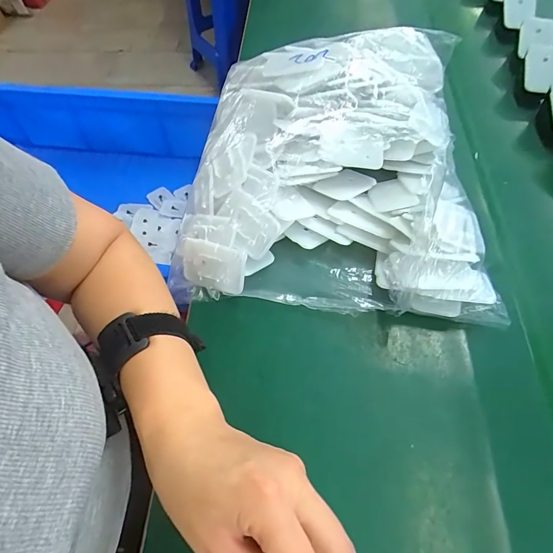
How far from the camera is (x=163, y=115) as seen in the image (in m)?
0.707

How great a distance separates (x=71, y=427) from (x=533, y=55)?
1.964 feet

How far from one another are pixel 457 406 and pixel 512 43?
515mm

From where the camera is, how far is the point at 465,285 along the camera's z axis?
11.71 inches

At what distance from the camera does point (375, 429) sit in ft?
0.945

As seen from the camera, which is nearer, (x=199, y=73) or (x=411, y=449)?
(x=411, y=449)

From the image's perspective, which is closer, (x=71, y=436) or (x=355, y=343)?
(x=71, y=436)

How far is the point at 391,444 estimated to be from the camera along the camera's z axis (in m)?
0.280

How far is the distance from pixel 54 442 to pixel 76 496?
30 millimetres

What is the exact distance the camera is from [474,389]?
29.2 centimetres

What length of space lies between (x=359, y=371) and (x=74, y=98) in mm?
754

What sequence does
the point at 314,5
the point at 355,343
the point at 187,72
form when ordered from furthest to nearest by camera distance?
the point at 187,72 → the point at 314,5 → the point at 355,343

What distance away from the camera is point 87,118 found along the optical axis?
0.748 meters

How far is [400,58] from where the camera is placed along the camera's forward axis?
38.3 cm

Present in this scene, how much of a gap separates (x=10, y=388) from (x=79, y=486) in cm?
5.9

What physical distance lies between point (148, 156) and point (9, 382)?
709 mm

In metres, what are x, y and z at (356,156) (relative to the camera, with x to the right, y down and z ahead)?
(0.077, -0.115, 0.351)

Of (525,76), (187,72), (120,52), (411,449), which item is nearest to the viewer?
(411,449)

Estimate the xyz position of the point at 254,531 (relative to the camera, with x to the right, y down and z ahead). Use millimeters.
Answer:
(-10, 117, 168)

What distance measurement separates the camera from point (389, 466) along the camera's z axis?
27.4 centimetres

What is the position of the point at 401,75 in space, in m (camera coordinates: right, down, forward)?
(0.126, -0.203, 0.371)

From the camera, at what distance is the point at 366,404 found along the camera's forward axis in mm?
298

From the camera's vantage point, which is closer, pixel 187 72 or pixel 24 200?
pixel 24 200
